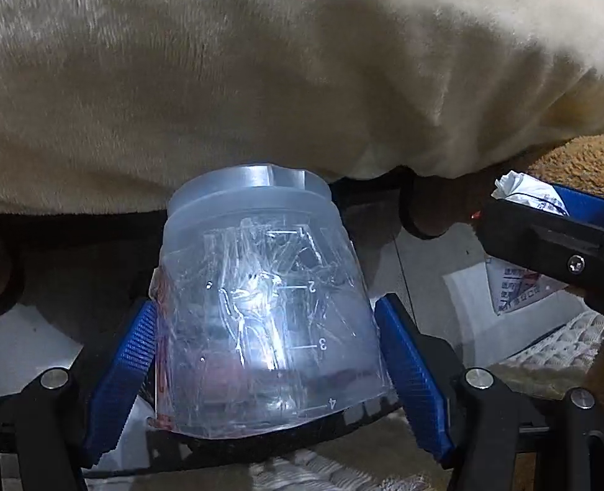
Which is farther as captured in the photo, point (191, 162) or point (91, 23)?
point (191, 162)

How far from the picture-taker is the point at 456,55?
0.144m

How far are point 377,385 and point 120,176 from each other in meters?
0.143

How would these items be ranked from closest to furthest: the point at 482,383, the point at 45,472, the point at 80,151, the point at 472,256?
the point at 45,472 < the point at 482,383 < the point at 80,151 < the point at 472,256

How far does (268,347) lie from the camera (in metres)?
0.085

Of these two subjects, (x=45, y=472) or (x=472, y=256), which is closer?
(x=45, y=472)

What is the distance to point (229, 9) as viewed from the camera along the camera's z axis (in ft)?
0.318

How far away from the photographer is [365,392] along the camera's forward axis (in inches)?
3.63

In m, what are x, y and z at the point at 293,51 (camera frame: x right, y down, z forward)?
(-0.002, -0.066, 0.120)

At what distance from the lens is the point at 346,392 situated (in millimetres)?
89

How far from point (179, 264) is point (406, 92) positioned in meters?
0.125

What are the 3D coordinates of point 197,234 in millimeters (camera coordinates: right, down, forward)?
(-28, -3, 100)

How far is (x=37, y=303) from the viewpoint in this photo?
0.422m

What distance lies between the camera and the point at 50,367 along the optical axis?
0.413 meters

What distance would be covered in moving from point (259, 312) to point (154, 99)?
0.086 meters

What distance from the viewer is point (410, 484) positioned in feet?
0.842

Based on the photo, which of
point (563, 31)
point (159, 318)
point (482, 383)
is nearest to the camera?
point (482, 383)

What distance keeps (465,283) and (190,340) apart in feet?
2.130

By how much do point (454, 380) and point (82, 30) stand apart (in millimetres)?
133

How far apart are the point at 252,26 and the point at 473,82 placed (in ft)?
0.397

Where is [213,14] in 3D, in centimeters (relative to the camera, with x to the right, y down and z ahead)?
(-2.5, -6.8, 9.7)

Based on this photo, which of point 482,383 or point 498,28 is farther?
point 498,28

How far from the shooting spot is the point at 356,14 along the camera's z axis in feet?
0.368
